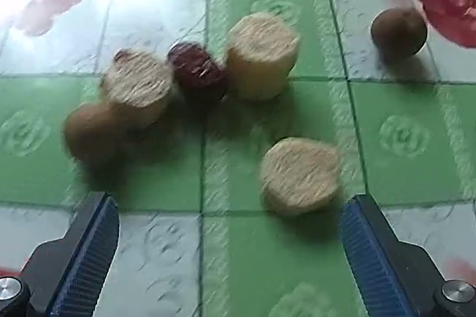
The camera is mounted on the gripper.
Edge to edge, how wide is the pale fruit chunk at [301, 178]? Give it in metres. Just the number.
0.028

